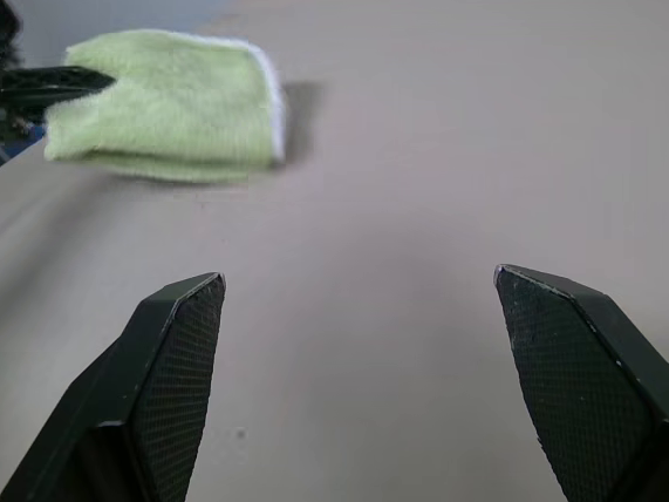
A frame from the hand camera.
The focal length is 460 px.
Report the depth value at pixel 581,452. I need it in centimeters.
roughly 7.2cm
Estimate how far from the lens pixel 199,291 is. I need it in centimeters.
roughly 8.7cm
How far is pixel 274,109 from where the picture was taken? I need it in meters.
roughly 0.316m
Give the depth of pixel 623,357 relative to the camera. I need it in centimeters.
roughly 6.5cm
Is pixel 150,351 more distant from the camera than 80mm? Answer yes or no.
no
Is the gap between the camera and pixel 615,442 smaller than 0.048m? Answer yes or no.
no
